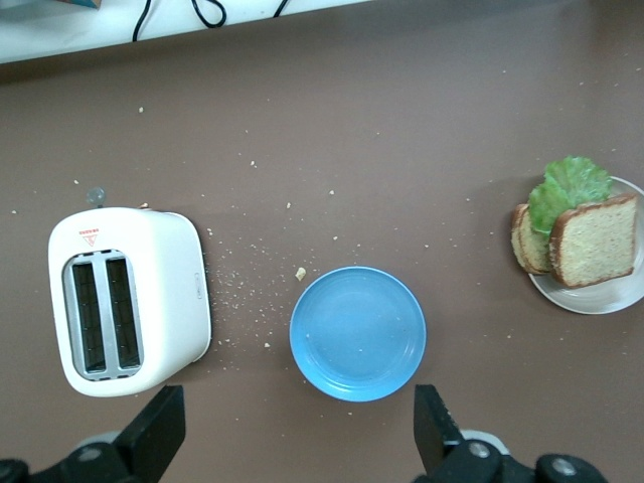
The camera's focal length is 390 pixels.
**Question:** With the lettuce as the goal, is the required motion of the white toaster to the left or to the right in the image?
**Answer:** Right

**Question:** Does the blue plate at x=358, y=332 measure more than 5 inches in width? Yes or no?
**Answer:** Yes

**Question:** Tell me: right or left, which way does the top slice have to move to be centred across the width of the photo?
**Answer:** Left

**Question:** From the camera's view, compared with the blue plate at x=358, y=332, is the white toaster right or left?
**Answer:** Left

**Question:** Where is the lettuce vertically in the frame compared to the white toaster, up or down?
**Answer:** Up

